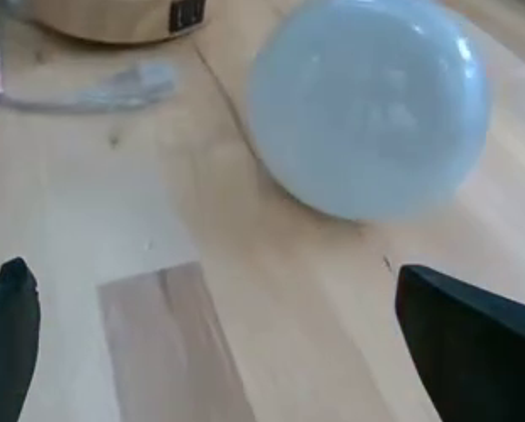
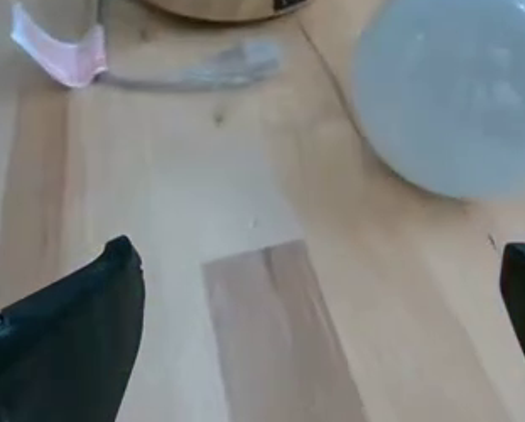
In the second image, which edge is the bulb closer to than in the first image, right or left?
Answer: right
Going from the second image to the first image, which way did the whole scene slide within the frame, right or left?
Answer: left
